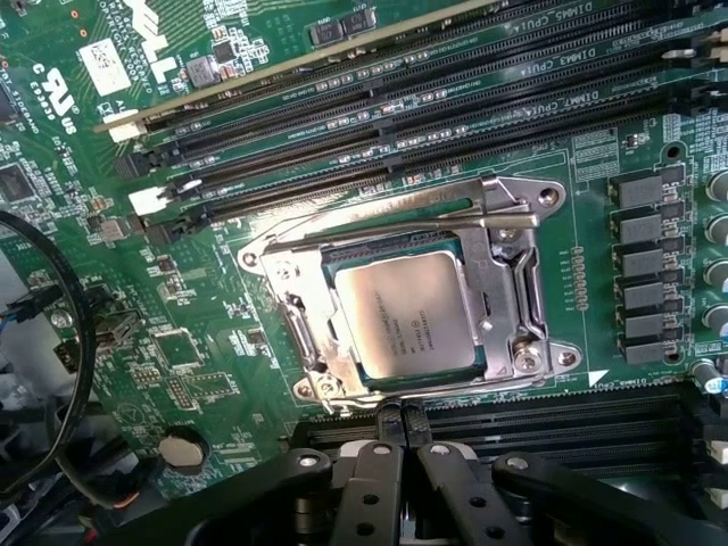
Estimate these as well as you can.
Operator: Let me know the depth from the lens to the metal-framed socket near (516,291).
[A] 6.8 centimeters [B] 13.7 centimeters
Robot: B
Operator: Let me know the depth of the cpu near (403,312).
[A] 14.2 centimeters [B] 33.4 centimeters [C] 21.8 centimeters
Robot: A
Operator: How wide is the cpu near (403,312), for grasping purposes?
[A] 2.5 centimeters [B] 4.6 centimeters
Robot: B
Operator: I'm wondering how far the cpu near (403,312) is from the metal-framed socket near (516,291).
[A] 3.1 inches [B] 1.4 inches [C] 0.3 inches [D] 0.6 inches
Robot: B
